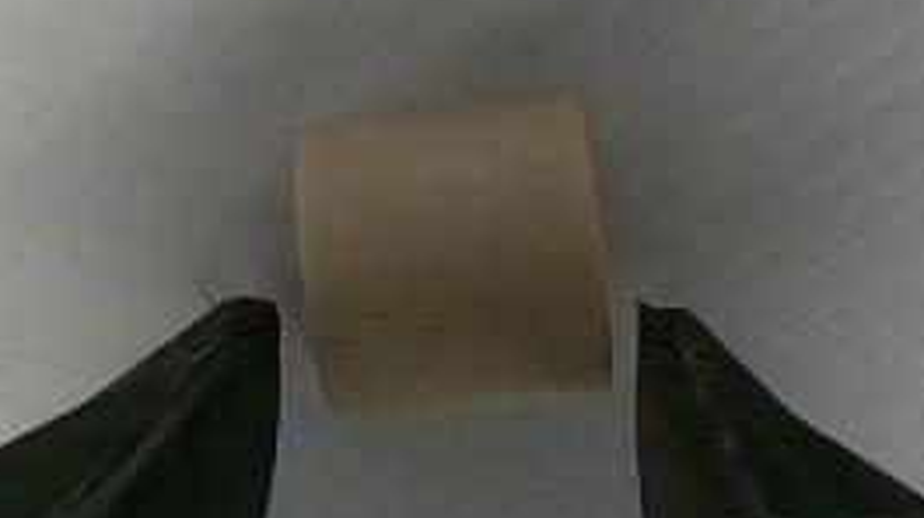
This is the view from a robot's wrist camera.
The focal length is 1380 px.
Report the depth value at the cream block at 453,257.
around 13.1 cm
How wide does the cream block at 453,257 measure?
around 2.9 cm
